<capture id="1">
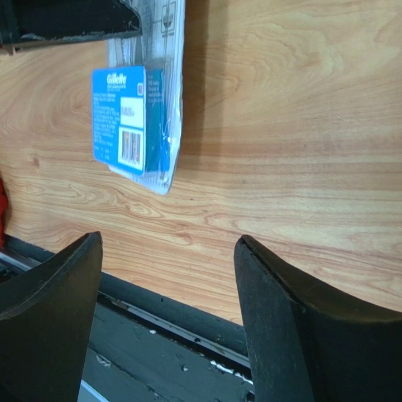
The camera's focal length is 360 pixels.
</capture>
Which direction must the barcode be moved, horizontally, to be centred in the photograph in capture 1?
right

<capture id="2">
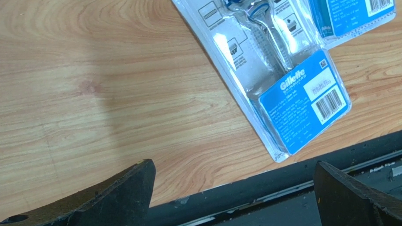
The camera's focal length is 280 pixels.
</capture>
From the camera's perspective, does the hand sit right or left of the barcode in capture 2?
left

